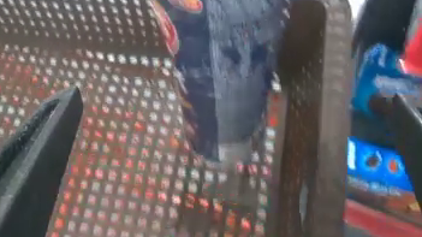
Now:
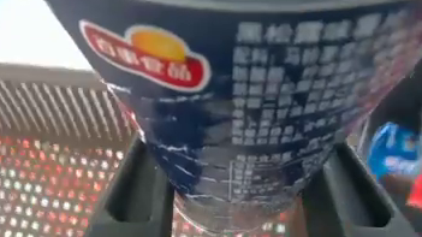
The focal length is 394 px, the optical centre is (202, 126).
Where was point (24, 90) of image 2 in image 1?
out of view
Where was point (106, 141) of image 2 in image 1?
[97, 43]
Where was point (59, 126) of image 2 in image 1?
[48, 29]
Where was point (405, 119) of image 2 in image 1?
[397, 39]
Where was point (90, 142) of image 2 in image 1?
[81, 45]
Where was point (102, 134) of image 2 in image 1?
[93, 35]
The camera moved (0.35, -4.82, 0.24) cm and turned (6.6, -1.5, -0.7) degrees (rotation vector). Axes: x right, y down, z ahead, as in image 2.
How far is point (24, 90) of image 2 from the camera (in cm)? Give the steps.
Same point in image 1: out of view, so can't triangulate
Estimated depth ≈ 33.6 cm
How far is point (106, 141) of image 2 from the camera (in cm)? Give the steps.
Same point in image 1: (97, 43)
Lens distortion: small
With the camera's turn undone = (97, 43) rotated by (-6.6, 1.5, 0.7) degrees = (110, 89)
Disparity in y = 89 - 141 = -52 px
Pixels from centre = 89 - 126 = -37 px
Depth = (focal length · move down - pixels from centre · move ahead) / disparity = (394 · (-4.82) - (-37) · 0.24) / (-52) = (-1899.08 - (-8.88)) / (-52) = -1890.2 / (-52) = 36.4 cm
